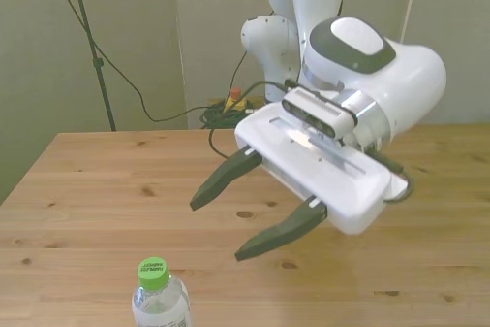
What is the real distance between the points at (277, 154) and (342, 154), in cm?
7.1
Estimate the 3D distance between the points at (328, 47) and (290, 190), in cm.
18.0
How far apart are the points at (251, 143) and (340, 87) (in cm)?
13.2
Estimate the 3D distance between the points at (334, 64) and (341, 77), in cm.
1.7
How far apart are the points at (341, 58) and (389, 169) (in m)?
0.144
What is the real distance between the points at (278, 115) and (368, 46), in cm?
13.3
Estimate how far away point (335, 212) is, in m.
0.366
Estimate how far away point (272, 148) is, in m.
0.439
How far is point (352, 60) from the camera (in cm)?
44.5
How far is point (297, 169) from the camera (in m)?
0.409
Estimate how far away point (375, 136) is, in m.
0.418
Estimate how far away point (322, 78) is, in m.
0.480
